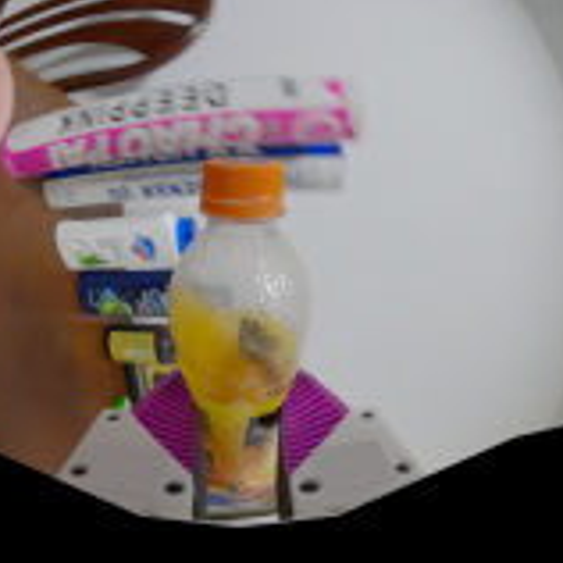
From the camera, how far is the spot at pixel (x=69, y=87)? Roughly is fine. 0.41 meters
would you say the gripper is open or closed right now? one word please closed
Is the spot at pixel (x=140, y=269) more in the foreground than the spot at pixel (x=482, y=276)? True or false? true
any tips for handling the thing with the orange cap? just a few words keep it upright, grip gently
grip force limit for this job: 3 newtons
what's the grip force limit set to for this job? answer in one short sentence the grip force limit is 3 newtons.
How far into the scene is the spot at pixel (x=500, y=247), counting from the camera? Roughly is fine. 0.70 meters
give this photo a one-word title grasp
For the spot at pixel (x=411, y=397) and the spot at pixel (x=147, y=358), how much farther from the camera is the first? Roughly is fine. 0.28 meters
